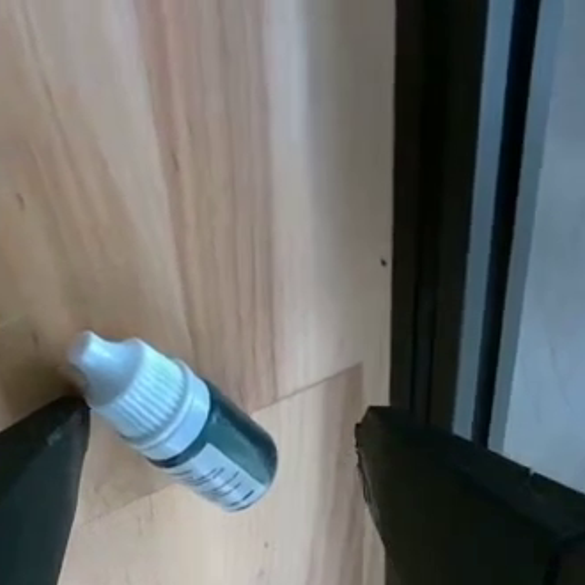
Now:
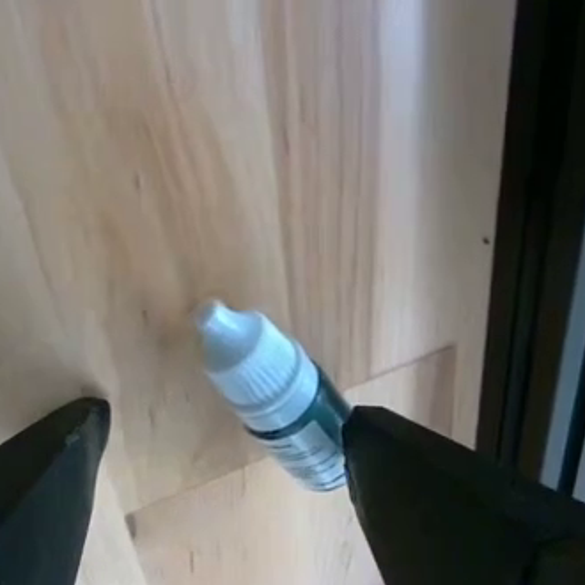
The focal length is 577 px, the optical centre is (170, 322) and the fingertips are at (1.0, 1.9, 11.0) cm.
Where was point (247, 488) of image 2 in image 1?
[155, 515]
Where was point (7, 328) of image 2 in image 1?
out of view
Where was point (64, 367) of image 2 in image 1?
out of view
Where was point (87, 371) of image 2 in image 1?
out of view
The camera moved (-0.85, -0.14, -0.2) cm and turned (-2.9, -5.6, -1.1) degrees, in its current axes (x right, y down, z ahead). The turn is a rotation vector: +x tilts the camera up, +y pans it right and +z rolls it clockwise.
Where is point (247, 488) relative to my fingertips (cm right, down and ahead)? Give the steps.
Match in image 1: (155, 515)
Lens distortion: small
With the camera's turn undone = (155, 515) rotated by (2.9, 5.6, 1.1) degrees = (208, 484)
Parallax in x = 208 - 247 = -39 px
Pixels from centre = 208 - 170 = 38 px
Depth = (focal length * move right - pixels from centre * move ahead) / parallax = (577 * (-0.85) - 38 * (-0.2)) / (-39) = (-490.45 - (-7.6)) / (-39) = -482.85 / (-39) = 12.4 cm
Right of the camera = (x - centre x) * depth / focal length = (247 - 170) * 12.4 / 577 = 1.7 cm
Down from the camera = (y - centre y) * depth / focal length = (488 - 322) * 12.4 / 577 = 3.6 cm
Offset = (right, down, depth) - fingertips = (1.7, 3.6, 12.4) - (1.0, 1.9, 11.0) = (0.7, 1.7, 1.4) cm
Between the fingers? no
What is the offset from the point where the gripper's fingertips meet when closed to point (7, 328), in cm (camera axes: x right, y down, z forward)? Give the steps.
Match in image 1: out of view, so can't triangulate
Depth: about 9.0 cm
Right of the camera = (x - centre x) * depth / focal length = (7 - 170) * 9.0 / 577 = -2.5 cm
Down from the camera = (y - centre y) * depth / focal length = (328 - 322) * 9.0 / 577 = 0.1 cm
Offset = (right, down, depth) - fingertips = (-2.5, 0.1, 9.0) - (1.0, 1.9, 11.0) = (-3.5, -1.8, -2.0) cm
Between the fingers? no
